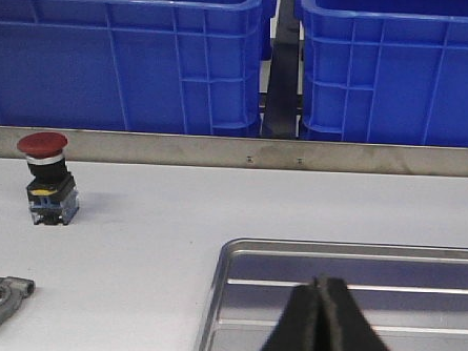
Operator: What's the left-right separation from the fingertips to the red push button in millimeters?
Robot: left by 230
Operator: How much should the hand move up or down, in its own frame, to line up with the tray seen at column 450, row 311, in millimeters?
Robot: down by 158
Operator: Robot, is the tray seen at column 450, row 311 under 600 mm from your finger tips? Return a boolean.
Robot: True
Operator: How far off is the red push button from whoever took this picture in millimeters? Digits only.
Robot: 439
